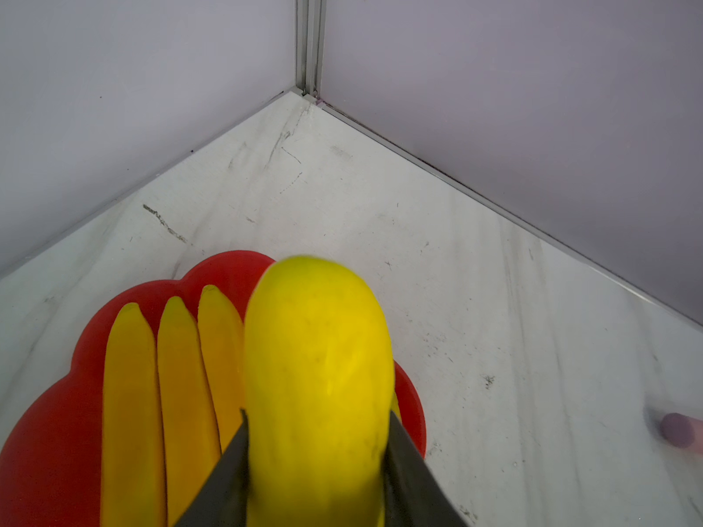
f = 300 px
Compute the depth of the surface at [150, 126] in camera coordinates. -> about 31.9 cm
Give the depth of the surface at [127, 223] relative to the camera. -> about 29.2 cm
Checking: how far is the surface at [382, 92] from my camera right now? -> about 45.7 cm
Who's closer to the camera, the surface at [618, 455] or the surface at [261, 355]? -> the surface at [261, 355]
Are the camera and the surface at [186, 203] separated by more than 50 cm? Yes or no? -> no
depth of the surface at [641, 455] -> about 27.6 cm
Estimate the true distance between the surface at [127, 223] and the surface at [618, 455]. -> about 49.7 cm
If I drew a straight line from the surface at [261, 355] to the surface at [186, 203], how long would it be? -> about 31.5 cm
